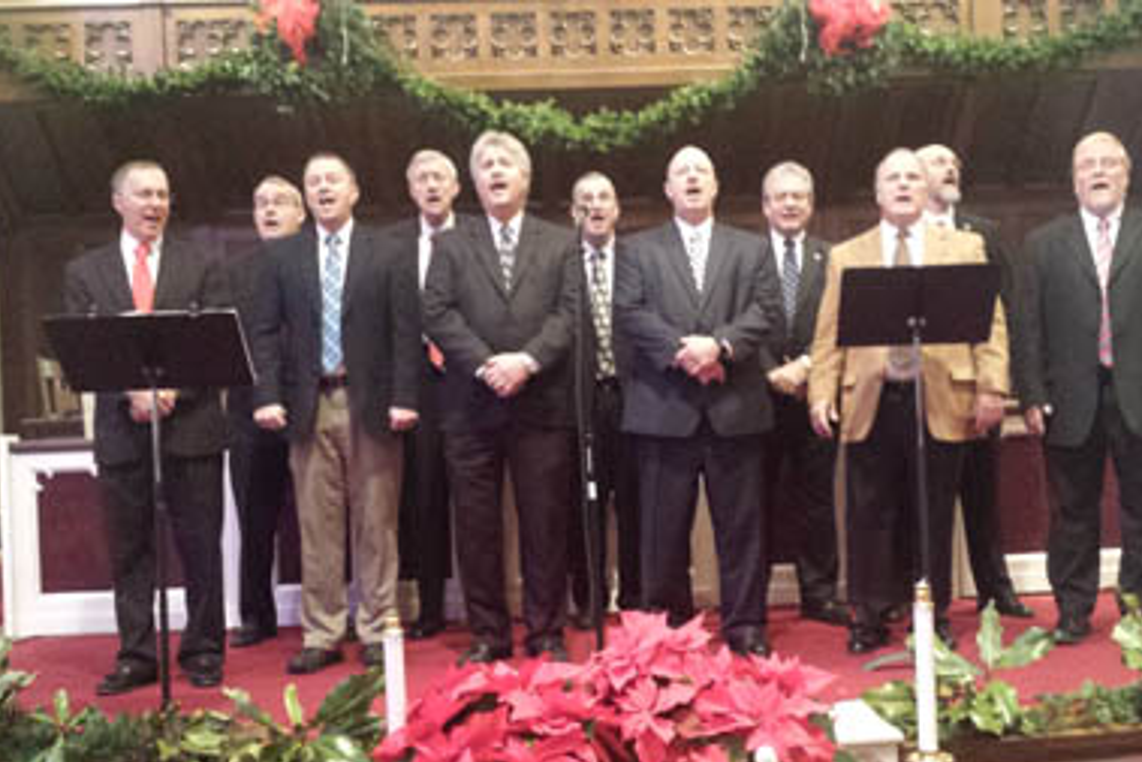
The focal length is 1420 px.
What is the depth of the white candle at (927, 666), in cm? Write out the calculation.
Edges: (922, 579), (928, 752)
Actual size ≈ 22.6 cm
Size in pixels = √((928 - 922)² + (752 - 579)²) = 173 px
Distance = focal length · actual size / size in pixels = 1420 · 22.6 / 173 = 185.5 cm
